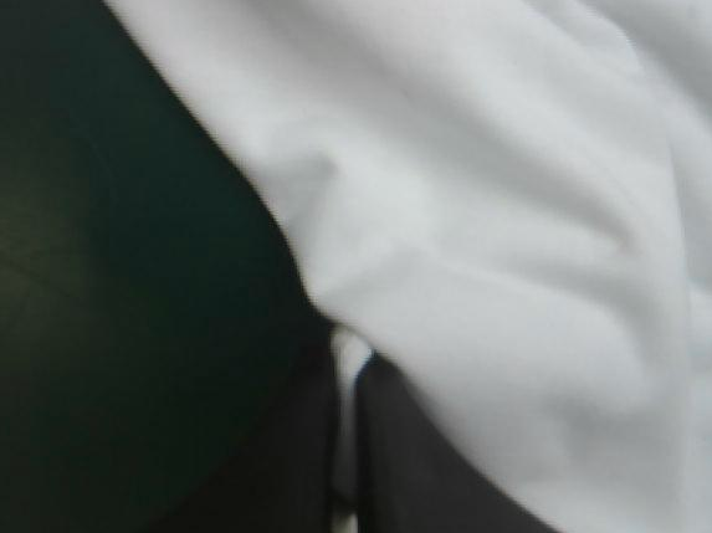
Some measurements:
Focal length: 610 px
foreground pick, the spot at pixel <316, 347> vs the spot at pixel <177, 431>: The spot at pixel <316, 347>.
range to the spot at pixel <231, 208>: 133 millimeters.
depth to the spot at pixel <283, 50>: 122 millimeters.
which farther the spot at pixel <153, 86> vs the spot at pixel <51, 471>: The spot at pixel <51, 471>.
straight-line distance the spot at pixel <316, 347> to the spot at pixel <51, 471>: 79 millimeters.
